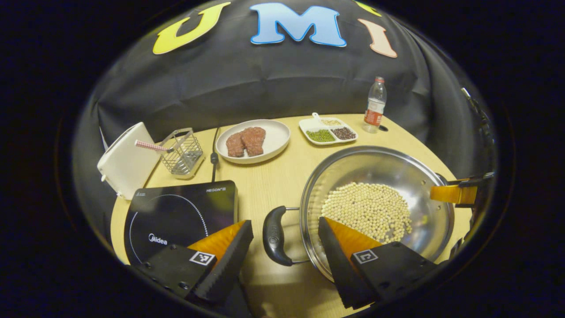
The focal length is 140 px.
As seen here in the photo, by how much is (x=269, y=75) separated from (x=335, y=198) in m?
0.466

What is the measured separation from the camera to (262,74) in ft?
1.299

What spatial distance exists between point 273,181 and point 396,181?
0.848 ft

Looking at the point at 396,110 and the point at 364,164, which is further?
the point at 396,110

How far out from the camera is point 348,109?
0.531 m

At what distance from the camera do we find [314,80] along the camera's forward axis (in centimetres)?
43.0

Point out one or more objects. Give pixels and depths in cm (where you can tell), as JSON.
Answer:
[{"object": "wire basket", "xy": [182, 150]}, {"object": "water bottle", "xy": [374, 106]}, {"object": "cable", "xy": [213, 154]}, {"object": "black induction cooktop", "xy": [176, 212], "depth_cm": 16.2}, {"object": "white toaster", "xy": [123, 159]}, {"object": "steel pot", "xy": [375, 161], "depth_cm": 22.4}]

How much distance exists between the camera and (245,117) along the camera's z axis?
49.6 centimetres

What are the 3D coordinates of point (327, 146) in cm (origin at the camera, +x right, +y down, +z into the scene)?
(12.0, -4.3, 36.0)

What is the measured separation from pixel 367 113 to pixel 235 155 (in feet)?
1.479

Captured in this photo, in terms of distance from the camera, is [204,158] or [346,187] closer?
[346,187]

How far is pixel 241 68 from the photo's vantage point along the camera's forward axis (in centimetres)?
36.6

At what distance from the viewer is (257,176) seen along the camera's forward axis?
29.1cm

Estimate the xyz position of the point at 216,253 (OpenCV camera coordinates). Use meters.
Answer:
(-0.050, 0.080, 0.077)

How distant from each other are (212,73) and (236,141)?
0.997 feet

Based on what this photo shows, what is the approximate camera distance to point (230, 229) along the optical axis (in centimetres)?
12.1

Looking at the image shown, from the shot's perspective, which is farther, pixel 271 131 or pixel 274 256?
pixel 271 131

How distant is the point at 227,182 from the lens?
8.65 inches
